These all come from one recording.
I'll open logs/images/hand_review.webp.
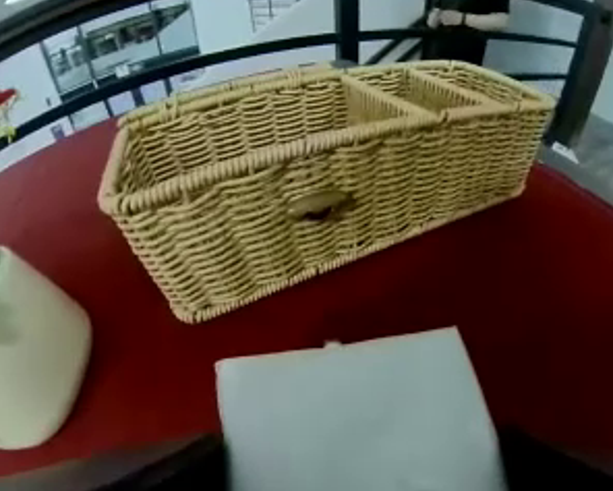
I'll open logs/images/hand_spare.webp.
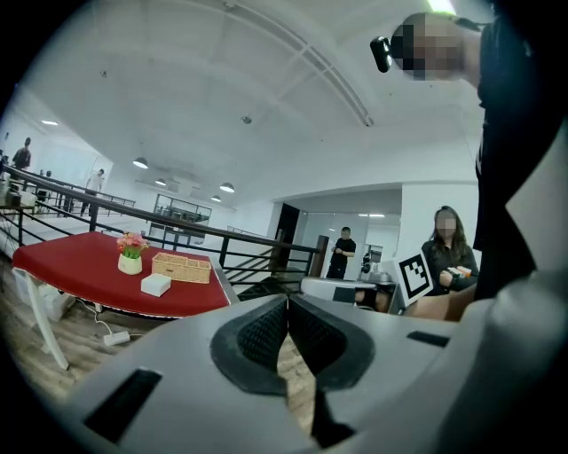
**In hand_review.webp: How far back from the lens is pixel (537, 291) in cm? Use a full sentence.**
Along the camera's viewing axis, pixel (537, 291) is 17.9 centimetres out.

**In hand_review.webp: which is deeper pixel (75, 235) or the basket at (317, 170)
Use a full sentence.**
Of pixel (75, 235) and the basket at (317, 170), the more remote from the camera is pixel (75, 235).

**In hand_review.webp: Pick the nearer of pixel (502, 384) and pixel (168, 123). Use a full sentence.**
The nearer to the camera, of pixel (502, 384) and pixel (168, 123), is pixel (502, 384).

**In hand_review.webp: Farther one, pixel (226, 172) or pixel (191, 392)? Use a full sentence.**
Of the two, pixel (226, 172) and pixel (191, 392), the farther is pixel (191, 392).

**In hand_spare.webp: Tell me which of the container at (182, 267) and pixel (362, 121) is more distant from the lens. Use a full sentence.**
When the container at (182, 267) and pixel (362, 121) are compared by camera distance, the farther is pixel (362, 121).

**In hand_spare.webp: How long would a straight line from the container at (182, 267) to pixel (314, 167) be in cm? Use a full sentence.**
As the crow flies, the container at (182, 267) to pixel (314, 167) is 313.2 centimetres.

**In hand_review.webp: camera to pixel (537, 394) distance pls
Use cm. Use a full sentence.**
From the lens, pixel (537, 394) is about 13.0 centimetres away.

